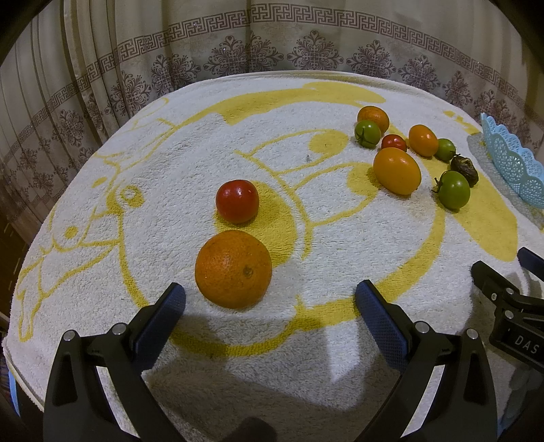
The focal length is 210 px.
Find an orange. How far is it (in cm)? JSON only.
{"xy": [233, 267], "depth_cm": 8.9}
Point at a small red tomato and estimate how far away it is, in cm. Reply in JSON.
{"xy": [237, 198], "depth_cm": 12.7}
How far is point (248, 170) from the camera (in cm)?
17.3
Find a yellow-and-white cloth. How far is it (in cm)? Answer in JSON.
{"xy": [297, 361], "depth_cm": 8.7}
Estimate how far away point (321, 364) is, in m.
0.085
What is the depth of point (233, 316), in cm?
10.3
